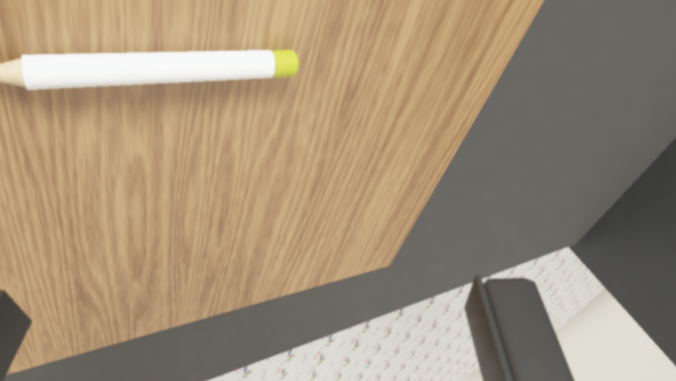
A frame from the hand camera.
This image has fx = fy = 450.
the pen located at (139,68) approach depth from fingertips:
7.3 cm
fingertip distance (the surface at (134,277)):
16.2 cm
gripper advance to level with the surface at (309,222):
11.9 cm
